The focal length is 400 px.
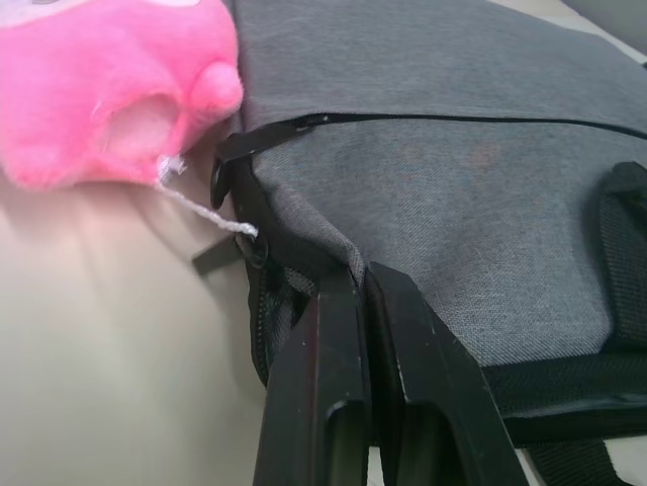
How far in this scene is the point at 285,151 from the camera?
12.9 cm

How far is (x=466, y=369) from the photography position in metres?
0.06

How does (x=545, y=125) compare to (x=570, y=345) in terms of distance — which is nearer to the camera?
(x=570, y=345)

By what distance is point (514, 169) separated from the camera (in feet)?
0.45

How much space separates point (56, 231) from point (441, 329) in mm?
134

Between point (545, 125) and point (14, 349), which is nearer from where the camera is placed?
point (14, 349)

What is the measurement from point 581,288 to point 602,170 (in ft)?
0.20

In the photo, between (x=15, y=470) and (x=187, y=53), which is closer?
(x=15, y=470)

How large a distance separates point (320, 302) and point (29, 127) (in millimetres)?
106

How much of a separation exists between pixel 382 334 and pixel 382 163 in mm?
73

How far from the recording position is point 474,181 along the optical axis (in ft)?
0.42

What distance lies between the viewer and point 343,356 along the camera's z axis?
0.201 feet

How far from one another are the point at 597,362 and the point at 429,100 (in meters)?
0.10

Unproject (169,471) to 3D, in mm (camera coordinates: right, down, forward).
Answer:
(-41, 60, 104)

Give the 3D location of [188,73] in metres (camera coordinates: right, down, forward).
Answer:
(-0.047, -0.059, 0.138)

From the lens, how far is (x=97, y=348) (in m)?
0.12

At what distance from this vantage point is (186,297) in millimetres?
138

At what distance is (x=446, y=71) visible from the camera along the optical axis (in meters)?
0.17

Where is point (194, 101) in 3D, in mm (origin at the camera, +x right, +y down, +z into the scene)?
(-45, -49, 137)

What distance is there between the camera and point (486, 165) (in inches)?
5.29

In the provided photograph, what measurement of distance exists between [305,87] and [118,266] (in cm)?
9.4
